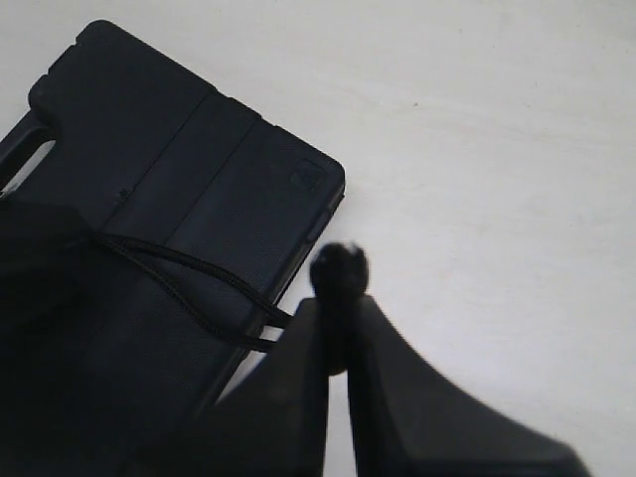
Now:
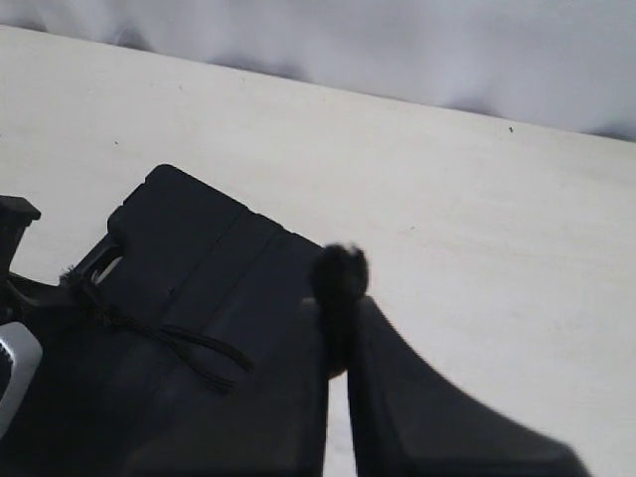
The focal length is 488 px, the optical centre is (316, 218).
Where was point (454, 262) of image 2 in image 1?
[463, 147]
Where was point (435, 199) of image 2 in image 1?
[445, 68]
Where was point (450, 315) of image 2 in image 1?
[455, 209]
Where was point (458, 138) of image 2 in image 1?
out of view
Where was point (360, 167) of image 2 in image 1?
[353, 27]
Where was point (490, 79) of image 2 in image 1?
out of view
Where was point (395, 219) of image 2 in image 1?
[395, 94]
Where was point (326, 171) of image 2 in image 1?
[311, 32]
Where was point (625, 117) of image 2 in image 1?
out of view
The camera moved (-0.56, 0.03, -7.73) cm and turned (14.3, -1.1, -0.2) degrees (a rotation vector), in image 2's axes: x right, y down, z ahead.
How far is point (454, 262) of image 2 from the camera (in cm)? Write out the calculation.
Same point in image 1: (463, 147)
Lens distortion: small
Without the rotation = (463, 147) rotated by (-14.3, 1.1, 0.2) degrees = (473, 270)
Parallax in x = 473 − 454 = 19 px
Pixels from centre = 473 − 316 = 157 px
Depth = (focal length × move right − pixels from centre × move ahead) / parallax = (488 × (-0.56) − 157 × (-7.73)) / 19 = (-273.28 − (-1213.61)) / 19 = 940.33 / 19 = 49.5 cm
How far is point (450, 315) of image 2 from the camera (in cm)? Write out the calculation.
Same point in image 1: (455, 209)
Lens distortion: small
Without the rotation = (455, 209) rotated by (-14.3, 1.1, 0.2) degrees = (469, 334)
Parallax in x = 469 − 450 = 19 px
Pixels from centre = 469 − 316 = 153 px
Depth = (focal length × move right − pixels from centre × move ahead) / parallax = (488 × (-0.56) − 153 × (-7.73)) / 19 = (-273.28 − (-1182.69)) / 19 = 909.41 / 19 = 47.9 cm
